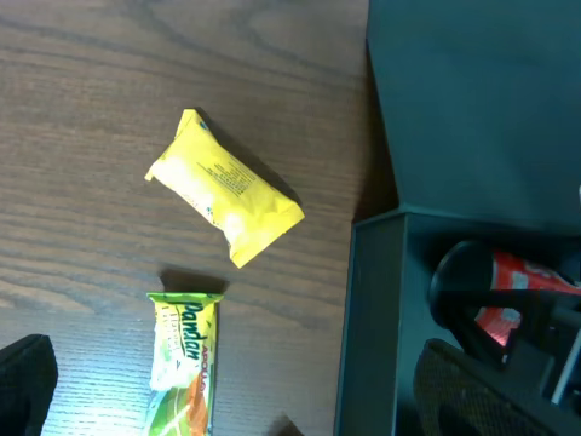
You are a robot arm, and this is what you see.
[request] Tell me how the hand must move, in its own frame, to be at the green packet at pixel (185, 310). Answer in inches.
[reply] left 1.3, down 4.3, forward 5.9
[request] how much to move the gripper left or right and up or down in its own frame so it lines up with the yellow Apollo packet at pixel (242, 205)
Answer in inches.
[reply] right 0.3, down 1.7
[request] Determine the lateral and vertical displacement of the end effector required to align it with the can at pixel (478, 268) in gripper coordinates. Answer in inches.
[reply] right 6.4, down 2.8
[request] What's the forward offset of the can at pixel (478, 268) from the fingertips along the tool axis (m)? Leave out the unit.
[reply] 0.146
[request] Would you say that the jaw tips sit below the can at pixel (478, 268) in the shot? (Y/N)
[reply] Y
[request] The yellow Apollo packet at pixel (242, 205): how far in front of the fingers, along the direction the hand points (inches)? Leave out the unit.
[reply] 7.3
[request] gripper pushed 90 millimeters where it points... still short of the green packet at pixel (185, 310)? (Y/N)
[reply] Y
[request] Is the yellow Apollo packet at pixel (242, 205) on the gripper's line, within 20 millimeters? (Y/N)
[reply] N
